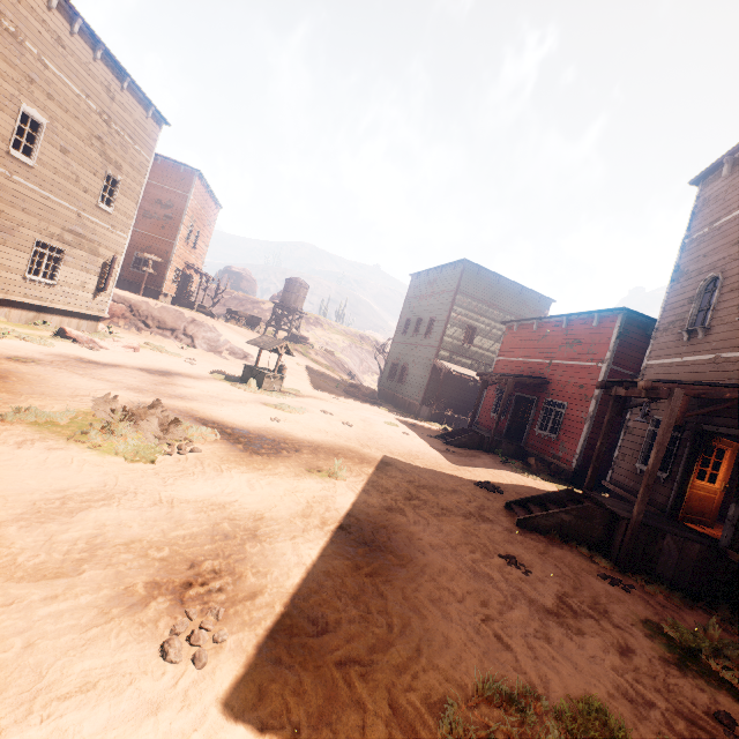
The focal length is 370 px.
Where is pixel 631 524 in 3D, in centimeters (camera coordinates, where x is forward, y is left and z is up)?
(714, -505, -300)

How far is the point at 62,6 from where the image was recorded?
12.4 metres

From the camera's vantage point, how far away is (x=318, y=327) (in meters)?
53.9

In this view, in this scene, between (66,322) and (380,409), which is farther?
(380,409)

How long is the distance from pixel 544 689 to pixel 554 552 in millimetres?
4042

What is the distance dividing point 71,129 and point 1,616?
17949mm

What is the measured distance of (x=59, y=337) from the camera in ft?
44.3

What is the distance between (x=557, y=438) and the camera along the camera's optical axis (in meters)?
14.9

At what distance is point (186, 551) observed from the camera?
3.88m

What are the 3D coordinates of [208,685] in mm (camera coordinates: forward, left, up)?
(2547, 1110, -2177)

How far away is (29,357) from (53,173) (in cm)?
853

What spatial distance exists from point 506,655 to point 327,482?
4074 millimetres

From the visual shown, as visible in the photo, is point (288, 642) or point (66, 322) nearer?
point (288, 642)

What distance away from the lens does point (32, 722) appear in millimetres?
2041

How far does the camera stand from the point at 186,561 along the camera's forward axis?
3.73 m

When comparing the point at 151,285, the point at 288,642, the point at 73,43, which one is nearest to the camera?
the point at 288,642

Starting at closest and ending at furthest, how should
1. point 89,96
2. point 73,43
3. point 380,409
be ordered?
1. point 73,43
2. point 89,96
3. point 380,409

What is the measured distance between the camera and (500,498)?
390 inches

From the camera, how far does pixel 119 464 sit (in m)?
5.31

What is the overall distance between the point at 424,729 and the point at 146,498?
3.91m

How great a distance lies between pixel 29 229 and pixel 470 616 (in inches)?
722

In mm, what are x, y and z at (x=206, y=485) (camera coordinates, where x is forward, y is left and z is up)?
(5535, 2448, -1738)
